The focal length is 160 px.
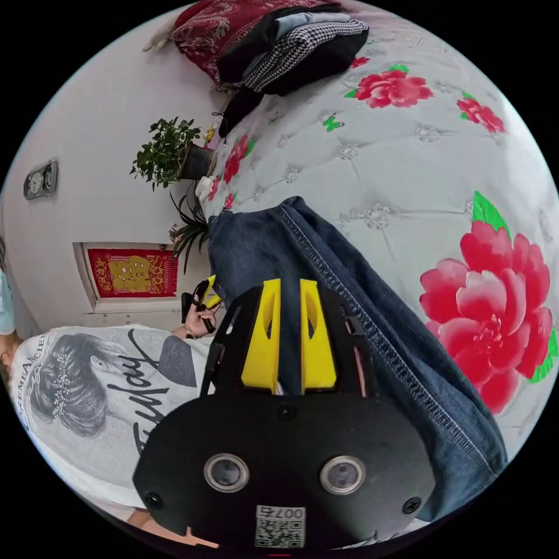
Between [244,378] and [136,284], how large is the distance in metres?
2.008

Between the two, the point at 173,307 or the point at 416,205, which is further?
the point at 173,307

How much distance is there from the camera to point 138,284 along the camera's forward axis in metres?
1.372

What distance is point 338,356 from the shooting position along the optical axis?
0.066m

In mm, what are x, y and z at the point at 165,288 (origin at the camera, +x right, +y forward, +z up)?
(-1313, 1607, -20)

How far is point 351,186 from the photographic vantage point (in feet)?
0.597

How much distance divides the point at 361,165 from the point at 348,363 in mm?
233

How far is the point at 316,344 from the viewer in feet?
0.239

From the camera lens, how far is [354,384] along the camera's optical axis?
0.182 ft

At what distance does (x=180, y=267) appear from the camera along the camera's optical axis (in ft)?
5.116

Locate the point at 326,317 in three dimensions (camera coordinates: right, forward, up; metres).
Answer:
(0.025, 0.086, -0.017)

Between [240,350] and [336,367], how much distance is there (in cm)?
4.4

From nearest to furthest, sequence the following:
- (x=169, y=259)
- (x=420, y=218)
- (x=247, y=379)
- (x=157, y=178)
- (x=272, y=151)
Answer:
(x=247, y=379)
(x=420, y=218)
(x=272, y=151)
(x=157, y=178)
(x=169, y=259)

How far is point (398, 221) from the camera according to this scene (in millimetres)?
142

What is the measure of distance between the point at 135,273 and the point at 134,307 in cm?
44.0

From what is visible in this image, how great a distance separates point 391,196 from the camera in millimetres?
144

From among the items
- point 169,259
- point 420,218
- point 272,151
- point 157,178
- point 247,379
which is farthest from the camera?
point 169,259

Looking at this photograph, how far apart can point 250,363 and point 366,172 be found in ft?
0.780

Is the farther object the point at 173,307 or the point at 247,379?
the point at 173,307

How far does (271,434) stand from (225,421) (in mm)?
15

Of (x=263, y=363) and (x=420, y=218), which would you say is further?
(x=420, y=218)

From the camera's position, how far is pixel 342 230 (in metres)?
0.195

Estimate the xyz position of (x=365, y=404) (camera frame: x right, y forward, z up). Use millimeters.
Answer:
(29, 43, -40)
